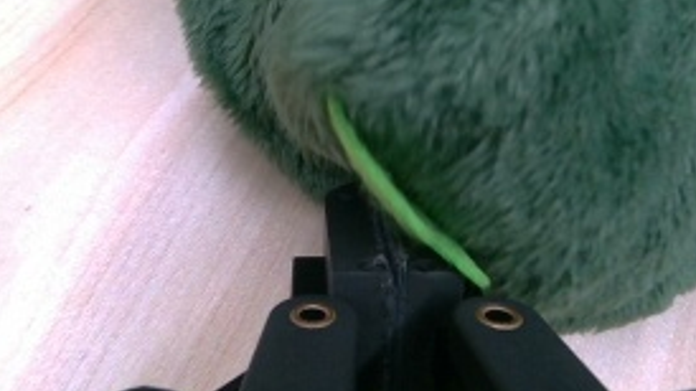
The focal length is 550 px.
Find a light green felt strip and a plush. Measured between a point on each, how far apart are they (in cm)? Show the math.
Light green felt strip: pixel (394, 194), depth ~ 8.0 cm
Plush: pixel (570, 52), depth ~ 8.6 cm
Difference in the image plane ~ 3.6 cm
Depth difference = 8.6 - 8.0 = 0.6 cm
Straight-line distance = sqrt(difference in the image plane**2 + depth difference**2) = sqrt(3.6**2 + 0.6**2) = 3.6 cm
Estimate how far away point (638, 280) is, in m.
0.103
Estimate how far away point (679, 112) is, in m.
0.093
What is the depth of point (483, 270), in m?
0.084
